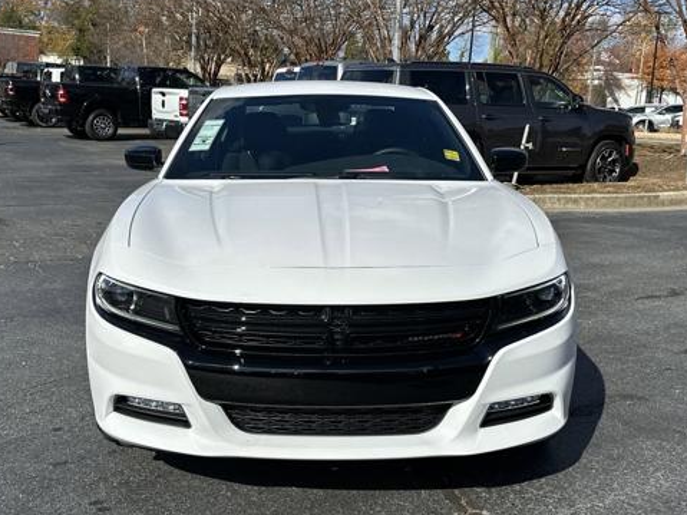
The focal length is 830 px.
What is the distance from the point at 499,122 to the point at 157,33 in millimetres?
27646

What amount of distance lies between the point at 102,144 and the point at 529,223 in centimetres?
1864

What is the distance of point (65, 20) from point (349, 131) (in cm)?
7500

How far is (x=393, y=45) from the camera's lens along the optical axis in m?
21.5

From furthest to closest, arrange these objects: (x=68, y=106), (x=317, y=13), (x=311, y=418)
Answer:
1. (x=317, y=13)
2. (x=68, y=106)
3. (x=311, y=418)

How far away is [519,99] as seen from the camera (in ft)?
42.2

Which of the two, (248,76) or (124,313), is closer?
(124,313)

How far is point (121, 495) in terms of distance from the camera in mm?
3278

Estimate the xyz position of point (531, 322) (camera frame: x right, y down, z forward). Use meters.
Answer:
(0.71, 0.24, 3.14)

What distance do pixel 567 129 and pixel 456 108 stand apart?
1867 millimetres

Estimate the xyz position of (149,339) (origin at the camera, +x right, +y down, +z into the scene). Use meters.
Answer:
(-0.70, 0.29, 2.98)

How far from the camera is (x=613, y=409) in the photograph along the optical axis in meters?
4.28

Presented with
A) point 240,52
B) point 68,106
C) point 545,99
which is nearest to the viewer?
point 545,99

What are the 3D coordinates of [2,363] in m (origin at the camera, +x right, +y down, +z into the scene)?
(-1.97, 0.61, 4.74)

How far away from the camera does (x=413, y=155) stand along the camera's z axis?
15.0 ft

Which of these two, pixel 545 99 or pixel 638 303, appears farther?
pixel 545 99

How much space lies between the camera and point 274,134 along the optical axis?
4667 millimetres

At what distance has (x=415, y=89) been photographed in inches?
211

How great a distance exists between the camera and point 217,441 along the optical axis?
2971 mm

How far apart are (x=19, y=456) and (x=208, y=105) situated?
2.35m

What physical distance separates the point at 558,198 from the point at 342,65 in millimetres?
4199

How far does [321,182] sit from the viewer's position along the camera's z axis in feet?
13.6

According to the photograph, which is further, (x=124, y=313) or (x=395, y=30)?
(x=395, y=30)
